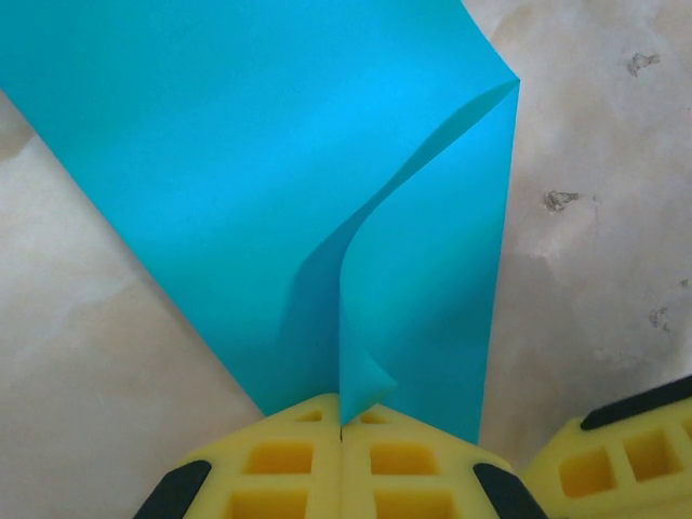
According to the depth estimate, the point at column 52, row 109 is 7.5 centimeters from the camera.
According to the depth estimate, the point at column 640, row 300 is 12.9 centimeters from the camera.
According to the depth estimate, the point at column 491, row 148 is 10.4 centimeters from the camera.
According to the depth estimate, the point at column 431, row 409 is 9.9 centimeters from the camera.
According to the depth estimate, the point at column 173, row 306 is 8.4 centimeters from the camera.
